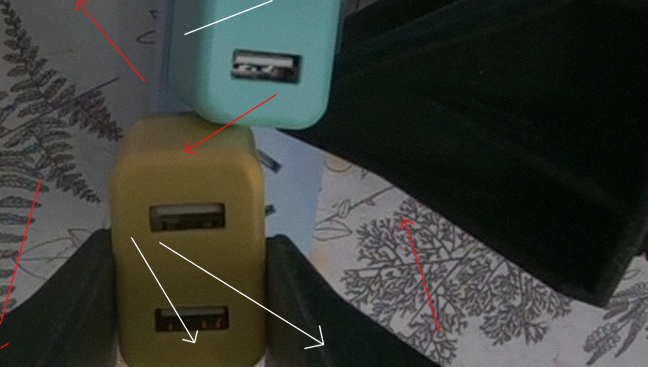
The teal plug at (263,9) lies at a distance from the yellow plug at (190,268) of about 47 mm.
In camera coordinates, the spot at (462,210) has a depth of 166 mm.
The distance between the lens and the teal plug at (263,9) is 133 mm.
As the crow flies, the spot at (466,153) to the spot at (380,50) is 28 mm.
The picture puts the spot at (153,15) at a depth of 197 mm.
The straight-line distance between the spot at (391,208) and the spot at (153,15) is 90 mm.
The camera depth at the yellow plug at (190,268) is 125 mm.
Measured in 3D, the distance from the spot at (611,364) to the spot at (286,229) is 137 mm.
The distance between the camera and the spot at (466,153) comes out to 163 mm.
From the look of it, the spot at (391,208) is 233 mm from the camera.
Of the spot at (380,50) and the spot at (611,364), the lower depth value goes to the spot at (380,50).
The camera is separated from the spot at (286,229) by 195 mm.
